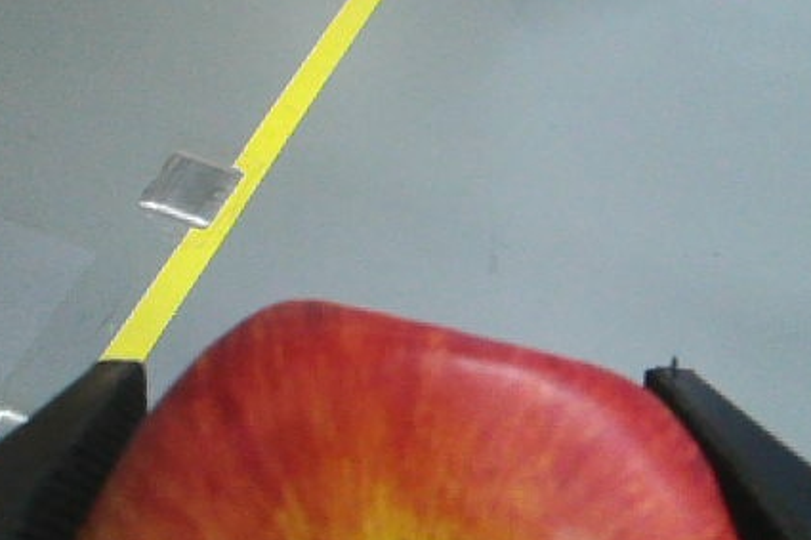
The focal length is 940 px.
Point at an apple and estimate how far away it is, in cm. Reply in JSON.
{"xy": [365, 498], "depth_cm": 8.6}
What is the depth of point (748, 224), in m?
1.371
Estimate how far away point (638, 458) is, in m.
0.092
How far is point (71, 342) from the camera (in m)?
1.266
